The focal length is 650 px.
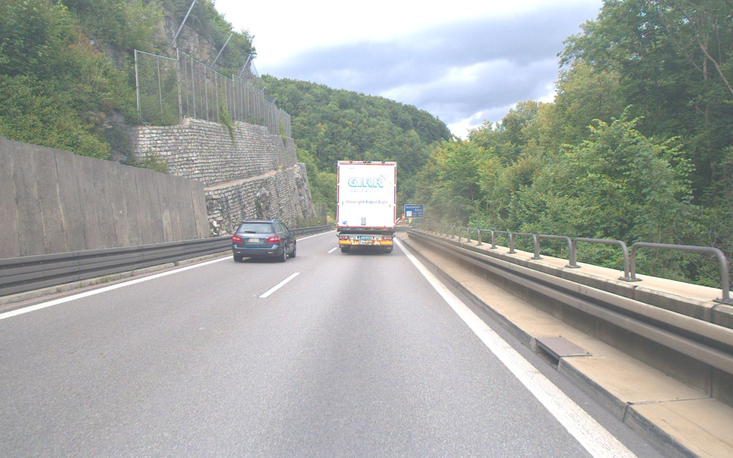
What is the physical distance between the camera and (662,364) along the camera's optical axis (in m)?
6.15

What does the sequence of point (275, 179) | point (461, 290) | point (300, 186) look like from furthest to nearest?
point (300, 186), point (275, 179), point (461, 290)

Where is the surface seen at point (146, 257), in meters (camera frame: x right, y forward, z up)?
(-6.38, 18.96, -0.80)

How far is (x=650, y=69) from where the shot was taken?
1379 inches

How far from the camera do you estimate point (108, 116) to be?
1024 inches

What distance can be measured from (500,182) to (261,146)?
80.7 ft

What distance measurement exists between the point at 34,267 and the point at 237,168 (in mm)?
28483

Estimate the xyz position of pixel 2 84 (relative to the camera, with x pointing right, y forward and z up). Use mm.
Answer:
(-11228, 20126, 4251)

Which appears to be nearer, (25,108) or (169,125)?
(25,108)

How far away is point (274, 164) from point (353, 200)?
1269 inches

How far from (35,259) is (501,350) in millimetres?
9521

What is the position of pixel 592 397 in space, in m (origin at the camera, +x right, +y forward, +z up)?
(1.97, 5.73, -1.40)

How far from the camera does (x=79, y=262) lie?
1470 cm

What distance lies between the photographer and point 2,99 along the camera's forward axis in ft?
65.3

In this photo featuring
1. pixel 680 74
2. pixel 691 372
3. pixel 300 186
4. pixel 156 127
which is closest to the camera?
pixel 691 372

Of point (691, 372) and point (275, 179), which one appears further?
point (275, 179)

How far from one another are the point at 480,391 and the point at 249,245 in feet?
54.1

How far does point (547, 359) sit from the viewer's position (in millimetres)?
7415

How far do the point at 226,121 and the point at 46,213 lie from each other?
2640 cm

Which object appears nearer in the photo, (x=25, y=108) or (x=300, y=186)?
(x=25, y=108)

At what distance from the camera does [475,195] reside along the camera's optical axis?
51257 millimetres

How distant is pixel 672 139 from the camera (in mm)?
32824

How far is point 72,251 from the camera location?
615 inches
